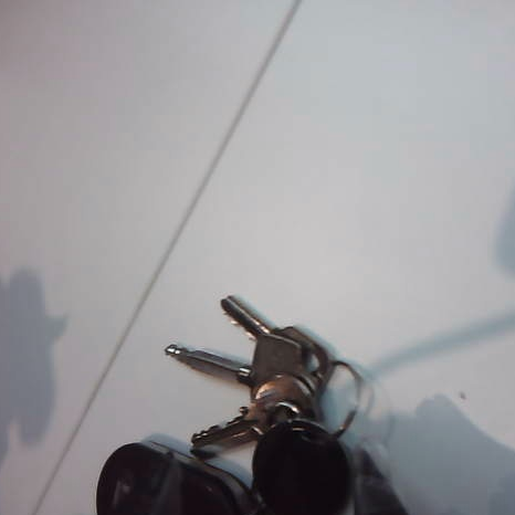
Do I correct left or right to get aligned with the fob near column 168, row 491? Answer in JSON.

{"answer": "left"}

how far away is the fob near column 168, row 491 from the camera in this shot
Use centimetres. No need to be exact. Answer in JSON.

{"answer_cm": 9}

